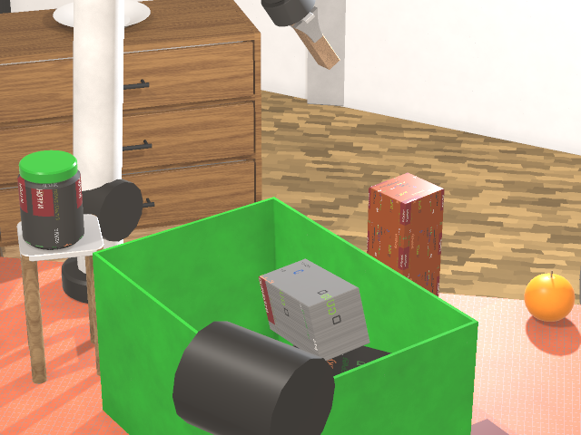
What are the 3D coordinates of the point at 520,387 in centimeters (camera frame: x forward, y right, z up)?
(186.4, 29.2, -21.6)

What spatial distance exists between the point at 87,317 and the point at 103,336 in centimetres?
26.7

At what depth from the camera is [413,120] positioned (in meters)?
4.951

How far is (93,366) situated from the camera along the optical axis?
1.906 metres

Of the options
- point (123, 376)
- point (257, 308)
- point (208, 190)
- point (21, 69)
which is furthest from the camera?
point (208, 190)

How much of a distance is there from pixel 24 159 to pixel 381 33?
320.0 centimetres

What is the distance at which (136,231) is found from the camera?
143.66 inches

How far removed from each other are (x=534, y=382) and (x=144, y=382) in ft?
1.678

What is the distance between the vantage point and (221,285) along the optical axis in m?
1.850

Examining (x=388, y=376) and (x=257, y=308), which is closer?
(x=388, y=376)

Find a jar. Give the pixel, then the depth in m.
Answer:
(50, 199), 1.764 m

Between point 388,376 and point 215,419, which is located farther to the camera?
point 388,376

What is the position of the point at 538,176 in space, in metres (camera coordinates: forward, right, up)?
(4.560, 0.769, 0.128)

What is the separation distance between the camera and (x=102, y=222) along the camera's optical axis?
78.24 inches

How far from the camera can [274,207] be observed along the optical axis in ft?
6.076

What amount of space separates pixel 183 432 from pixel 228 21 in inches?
78.31

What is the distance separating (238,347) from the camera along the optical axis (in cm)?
111.5

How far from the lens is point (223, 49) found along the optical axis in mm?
3405
